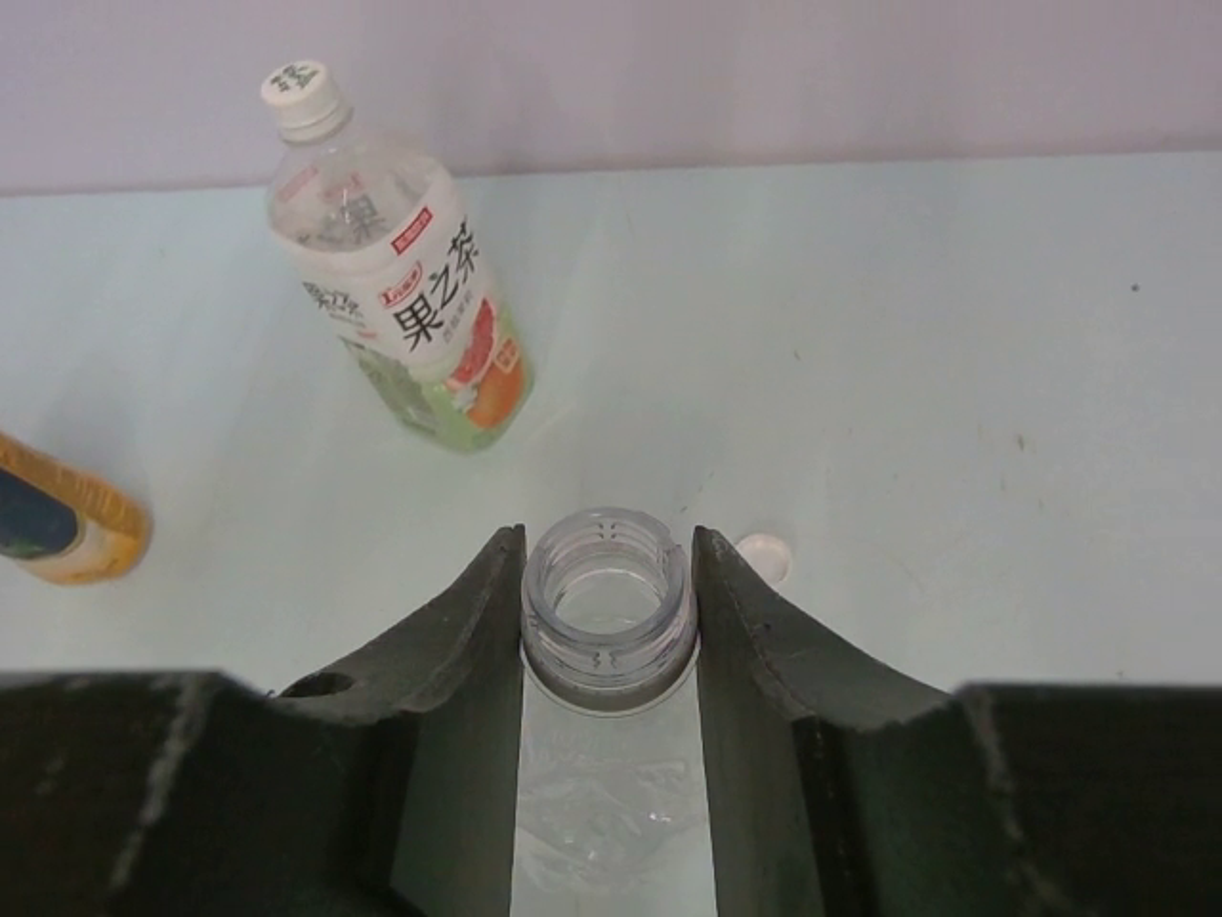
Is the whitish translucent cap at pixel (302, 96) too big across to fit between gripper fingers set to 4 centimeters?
nope
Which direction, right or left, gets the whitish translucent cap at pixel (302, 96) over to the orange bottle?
left
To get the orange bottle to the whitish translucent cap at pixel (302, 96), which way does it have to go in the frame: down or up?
up
